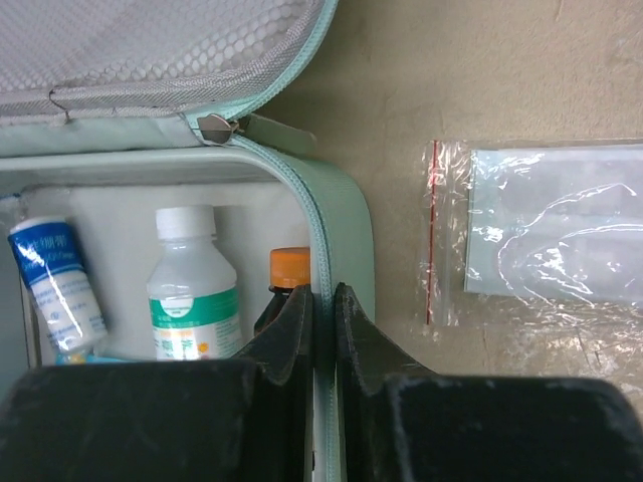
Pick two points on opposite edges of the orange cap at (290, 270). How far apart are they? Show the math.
True size ≈ 1.8 cm
Edge pixels: (290, 248), (290, 287)
Size in the image = 287 - 248 = 39 px
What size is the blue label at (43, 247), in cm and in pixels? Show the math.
True size ≈ 3.2 cm
Edge pixels: (36, 225), (53, 275)
Size in the image = √((53 - 36)² + (275 - 225)²) = 53 px
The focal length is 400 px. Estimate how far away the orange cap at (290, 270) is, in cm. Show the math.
Distance = focal length · true size / size in the image = 400 · 1.8 / 39 = 18.5 cm
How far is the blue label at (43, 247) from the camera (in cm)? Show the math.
Distance = focal length · true size / size in the image = 400 · 3.2 / 53 = 24.2 cm
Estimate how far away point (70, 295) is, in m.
0.240
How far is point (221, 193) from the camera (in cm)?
21.9
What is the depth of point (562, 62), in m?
0.169
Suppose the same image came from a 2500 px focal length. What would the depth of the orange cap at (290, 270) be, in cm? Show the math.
Distance = focal length · true size / size in the image = 2500 · 1.8 / 39 = 115.4 cm
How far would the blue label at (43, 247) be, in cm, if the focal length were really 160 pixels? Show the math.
Distance = focal length · true size / size in the image = 160 · 3.2 / 53 = 9.7 cm
